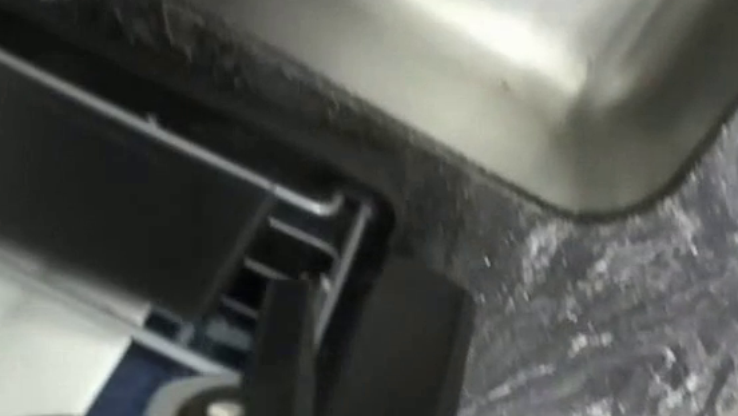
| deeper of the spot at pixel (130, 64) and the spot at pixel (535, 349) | the spot at pixel (535, 349) |
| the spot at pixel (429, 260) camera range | 17.8in |
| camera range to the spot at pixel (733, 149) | 15.6in |
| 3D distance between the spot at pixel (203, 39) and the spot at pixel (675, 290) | 9.3in |
